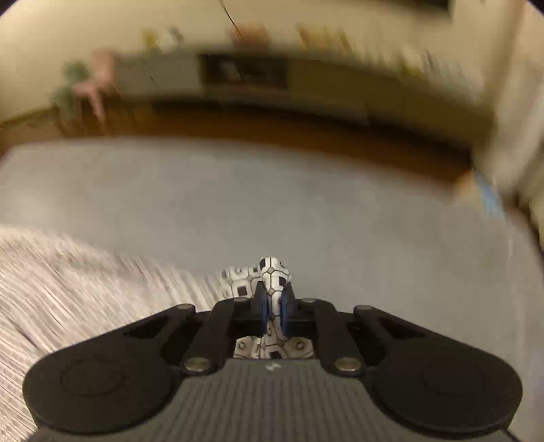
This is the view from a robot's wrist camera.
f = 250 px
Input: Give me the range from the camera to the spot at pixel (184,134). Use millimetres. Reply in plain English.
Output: Roughly 1303 mm.
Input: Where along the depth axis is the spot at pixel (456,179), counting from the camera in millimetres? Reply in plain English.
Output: It's roughly 1146 mm from the lens.
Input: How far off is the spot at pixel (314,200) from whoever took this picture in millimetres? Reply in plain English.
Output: It's roughly 296 mm from the lens.
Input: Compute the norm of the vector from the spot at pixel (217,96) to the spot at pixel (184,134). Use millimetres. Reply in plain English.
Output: They're about 295 mm apart.
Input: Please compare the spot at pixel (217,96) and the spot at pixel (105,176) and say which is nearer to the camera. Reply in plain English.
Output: The spot at pixel (105,176) is nearer the lens.
